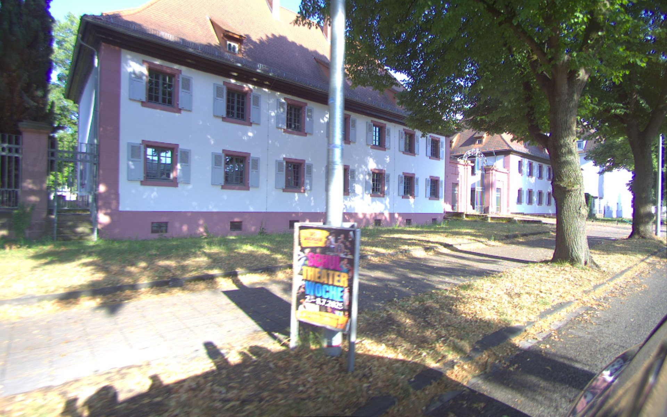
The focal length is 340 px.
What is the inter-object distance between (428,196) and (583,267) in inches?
722

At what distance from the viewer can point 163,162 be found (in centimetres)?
1613

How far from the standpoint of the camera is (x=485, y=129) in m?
18.7

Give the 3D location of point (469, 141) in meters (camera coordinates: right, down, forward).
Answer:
(15.81, -6.86, 38.90)

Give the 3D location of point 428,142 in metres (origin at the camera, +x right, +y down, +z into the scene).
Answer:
(7.32, -4.40, 25.28)

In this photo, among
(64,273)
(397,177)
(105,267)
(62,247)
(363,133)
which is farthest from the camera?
(397,177)

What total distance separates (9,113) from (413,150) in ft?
68.7

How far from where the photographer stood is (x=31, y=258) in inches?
285

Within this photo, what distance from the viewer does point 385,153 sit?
22.3m

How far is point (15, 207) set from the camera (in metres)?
11.2

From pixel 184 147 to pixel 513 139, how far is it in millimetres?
12014

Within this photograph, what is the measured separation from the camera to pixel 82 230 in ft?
37.6

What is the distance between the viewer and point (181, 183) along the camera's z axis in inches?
559

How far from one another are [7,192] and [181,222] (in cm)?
540

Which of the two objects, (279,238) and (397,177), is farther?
(397,177)

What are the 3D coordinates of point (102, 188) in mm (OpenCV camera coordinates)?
(-8126, -565, 12351)

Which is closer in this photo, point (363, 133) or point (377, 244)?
point (377, 244)

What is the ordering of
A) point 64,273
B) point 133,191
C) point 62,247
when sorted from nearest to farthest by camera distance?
point 64,273 < point 62,247 < point 133,191

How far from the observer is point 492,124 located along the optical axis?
59.0 ft

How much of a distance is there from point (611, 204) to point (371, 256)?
7454 cm

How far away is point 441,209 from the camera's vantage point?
87.1 ft

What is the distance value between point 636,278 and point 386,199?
1568 cm

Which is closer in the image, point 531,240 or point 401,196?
point 531,240
